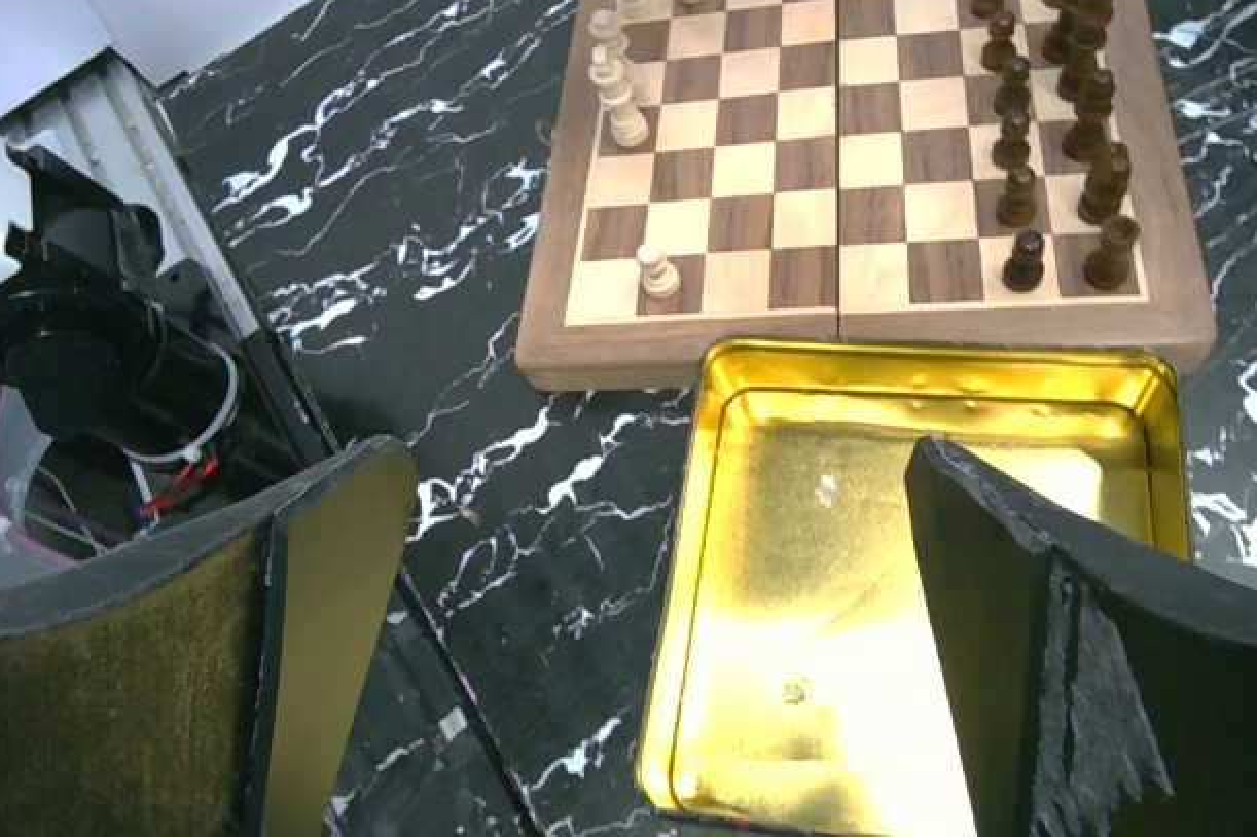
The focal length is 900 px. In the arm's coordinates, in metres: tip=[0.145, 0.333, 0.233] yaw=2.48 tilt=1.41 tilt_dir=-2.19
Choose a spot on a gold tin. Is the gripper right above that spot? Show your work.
Gold tin: pixel (799, 733)
Spot straight below the gripper: (811, 685)
Offset right in the picture ~ -0.006 m
Offset up in the picture ~ -0.016 m
Picture right, in the arm's axes = (cos(yaw), sin(yaw)) = (cos(2.48), sin(2.48)) = (-0.789, 0.614)
Picture up, in the arm's axes = (-sin(yaw), cos(yaw)) = (-0.614, -0.789)
Move = offset right * picture right + offset up * picture up = -0.006 * (-0.789, 0.614) + (-0.016) * (-0.614, -0.789) = (0.015, 0.009) m
Goal = tip + move = (0.145, 0.333) + (0.015, 0.009) = (0.160, 0.342) m
Length of the move = sqrt(0.015**2 + 0.009**2) = 0.017 m
Lined up (within 0.02 m)? 0.017 < 0.02, so yes
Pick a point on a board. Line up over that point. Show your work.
Board: pixel (805, 184)
Spot straight below the gripper: (811, 685)
Offset right in the picture ~ 0.016 m
Offset up in the picture ~ 0.212 m
Picture right, in the arm's axes = (cos(yaw), sin(yaw)) = (cos(2.48), sin(2.48)) = (-0.789, 0.614)
Picture up, in the arm's axes = (-sin(yaw), cos(yaw)) = (-0.614, -0.789)
Move = offset right * picture right + offset up * picture up = 0.016 * (-0.789, 0.614) + 0.212 * (-0.614, -0.789) = (-0.143, -0.157) m
Goal = tip + move = (0.145, 0.333) + (-0.143, -0.157) = (0.002, 0.176) m
Length of the move = sqrt((-0.143)**2 + (-0.157)**2) = 0.212 m
Already lined up (within 0.02 m)? 0.212 >= 0.02, so no
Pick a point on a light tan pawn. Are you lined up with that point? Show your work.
Light tan pawn: pixel (630, 128)
Spot straight below the gripper: (811, 685)
Offset right in the picture ~ -0.064 m
Offset up in the picture ~ 0.253 m
Picture right, in the arm's axes = (cos(yaw), sin(yaw)) = (cos(2.48), sin(2.48)) = (-0.789, 0.614)
Picture up, in the arm's axes = (-sin(yaw), cos(yaw)) = (-0.614, -0.789)
Move = offset right * picture right + offset up * picture up = -0.064 * (-0.789, 0.614) + 0.253 * (-0.614, -0.789) = (-0.105, -0.239) m
Goal = tip + move = (0.145, 0.333) + (-0.105, -0.239) = (0.040, 0.094) m
Length of the move = sqrt((-0.105)**2 + (-0.239)**2) = 0.261 m
Lined up (within 0.02 m)? 0.261 >= 0.02, so no
